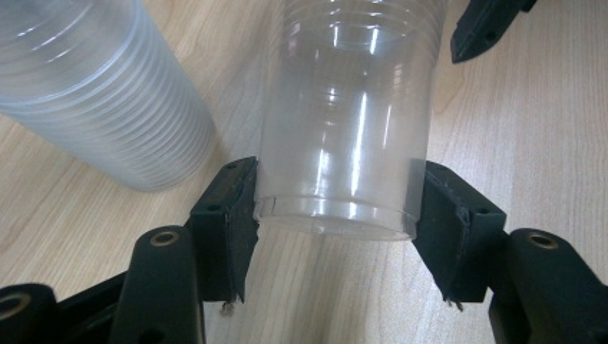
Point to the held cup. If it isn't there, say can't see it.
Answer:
101,92
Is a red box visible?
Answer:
No
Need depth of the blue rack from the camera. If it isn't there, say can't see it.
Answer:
can't see it
